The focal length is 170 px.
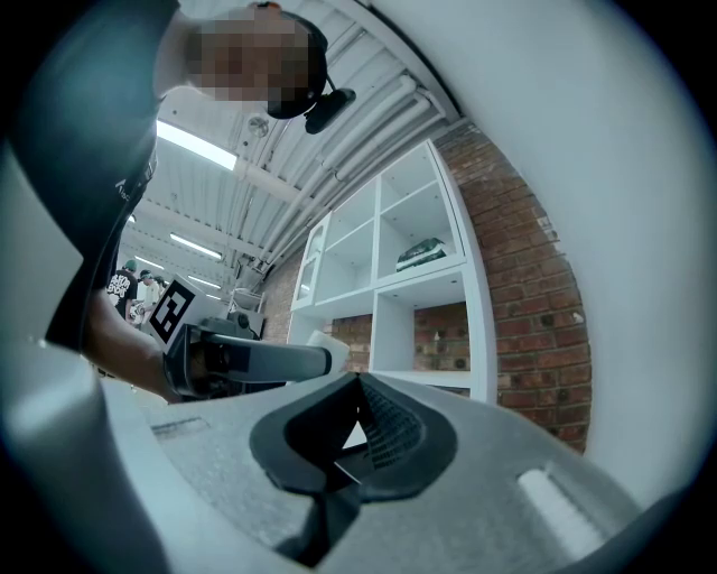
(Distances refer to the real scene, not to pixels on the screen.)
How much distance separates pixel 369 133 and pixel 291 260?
2.14m

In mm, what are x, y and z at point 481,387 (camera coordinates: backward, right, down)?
(-241, 221, 185)

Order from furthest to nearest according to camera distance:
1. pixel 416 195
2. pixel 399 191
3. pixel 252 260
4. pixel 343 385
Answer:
pixel 252 260
pixel 399 191
pixel 416 195
pixel 343 385

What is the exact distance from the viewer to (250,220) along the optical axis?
8.375ft

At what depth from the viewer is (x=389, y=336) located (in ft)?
1.70

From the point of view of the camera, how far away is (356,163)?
49.51 inches

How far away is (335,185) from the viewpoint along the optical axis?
58.74 inches

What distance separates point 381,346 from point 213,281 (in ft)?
18.86

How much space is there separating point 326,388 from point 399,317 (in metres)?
0.52

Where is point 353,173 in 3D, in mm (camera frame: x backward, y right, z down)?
(-1390, -55, -1033)

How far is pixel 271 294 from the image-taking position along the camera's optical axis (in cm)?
299.8

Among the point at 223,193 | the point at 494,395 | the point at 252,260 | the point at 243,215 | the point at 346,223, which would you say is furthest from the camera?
the point at 252,260

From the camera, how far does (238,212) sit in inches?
92.79

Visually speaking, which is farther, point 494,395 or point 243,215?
point 243,215

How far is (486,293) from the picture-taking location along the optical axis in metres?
0.41

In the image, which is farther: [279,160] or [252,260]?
[252,260]

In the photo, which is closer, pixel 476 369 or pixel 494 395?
pixel 476 369

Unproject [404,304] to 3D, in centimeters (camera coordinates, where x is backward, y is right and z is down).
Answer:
(-60.5, 16.7, 6.9)

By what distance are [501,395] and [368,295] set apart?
1.873 feet

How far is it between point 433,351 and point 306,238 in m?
2.29

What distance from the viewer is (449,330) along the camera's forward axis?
605 millimetres

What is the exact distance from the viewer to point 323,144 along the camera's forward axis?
142.6cm

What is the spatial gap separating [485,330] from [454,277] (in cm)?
14.6
